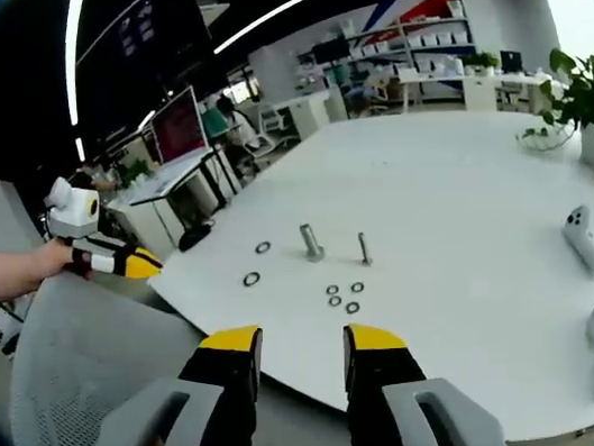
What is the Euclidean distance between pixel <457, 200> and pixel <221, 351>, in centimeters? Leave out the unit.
47.1
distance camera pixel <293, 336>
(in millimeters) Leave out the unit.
295
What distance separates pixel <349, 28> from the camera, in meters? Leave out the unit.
3.792
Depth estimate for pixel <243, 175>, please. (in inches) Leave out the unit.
106.1
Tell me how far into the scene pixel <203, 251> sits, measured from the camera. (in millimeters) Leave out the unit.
571
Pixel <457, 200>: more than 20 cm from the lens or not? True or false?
true
